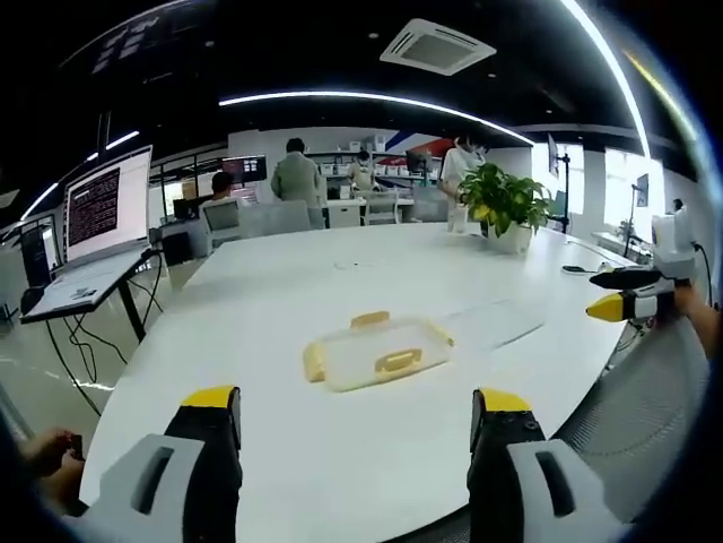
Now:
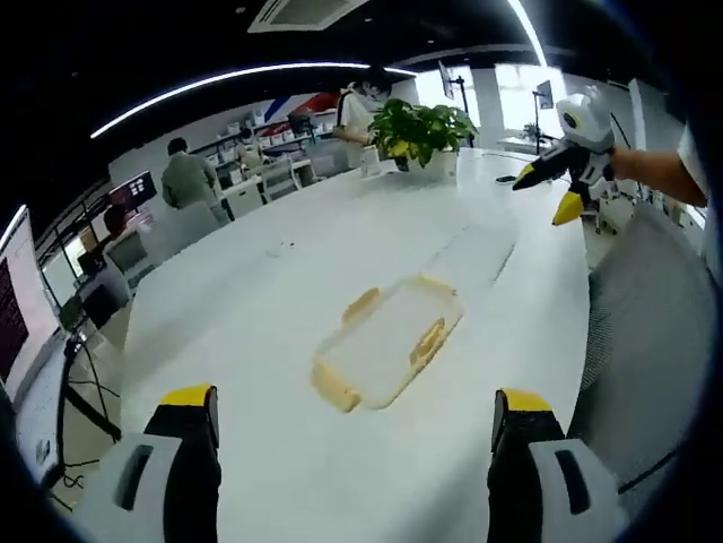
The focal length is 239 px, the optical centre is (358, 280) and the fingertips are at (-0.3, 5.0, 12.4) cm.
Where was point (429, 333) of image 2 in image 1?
[400, 354]
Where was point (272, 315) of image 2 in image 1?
[310, 306]
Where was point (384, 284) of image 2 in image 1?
[397, 314]
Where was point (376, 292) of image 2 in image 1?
[387, 316]
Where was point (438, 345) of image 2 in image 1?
[409, 372]
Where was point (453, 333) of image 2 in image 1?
[430, 370]
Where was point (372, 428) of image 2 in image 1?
[322, 400]
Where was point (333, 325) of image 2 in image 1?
[344, 326]
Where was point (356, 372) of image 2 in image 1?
[336, 362]
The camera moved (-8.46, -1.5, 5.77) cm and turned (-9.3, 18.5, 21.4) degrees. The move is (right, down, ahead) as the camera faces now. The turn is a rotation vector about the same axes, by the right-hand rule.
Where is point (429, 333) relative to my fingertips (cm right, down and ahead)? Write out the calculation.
Match in image 1: (400, 354)
Lens distortion: small
Corrected for the turn = (400, 354) rotated by (9.3, -18.5, -21.4) degrees = (340, 308)
Parallax in x = 340 − 429 = -89 px
Pixels from centre = 340 − 358 = -18 px
Depth = (focal length × move right − pixels from centre × move ahead) ÷ parallax = (239 × (-8.46) − (-18) × 5.77) ÷ (-89) = (-2021.94 − (-103.86)) ÷ (-89) = -1918.08 ÷ (-89) = 21.6 cm
Right of the camera ≈ 6.8 cm
Down from the camera ≈ 5.0 cm
Offset = (right, down, depth) − fingertips = (6.8, 5.0, 21.6) − (-0.3, 5.0, 12.4) = (7.1, 0.0, 9.2) cm
Between the fingers? no
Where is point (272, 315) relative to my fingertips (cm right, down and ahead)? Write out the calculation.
Match in image 1: (310, 306)
Lens distortion: too large to triangulate
Depth ≈ 34.5 cm
Right of the camera ≈ -13.0 cm
Down from the camera ≈ 5.3 cm
Offset = (right, down, depth) − fingertips = (-13.0, 5.3, 34.5) − (-0.3, 5.0, 12.4) = (-12.7, 0.3, 22.1) cm
Between the fingers? no
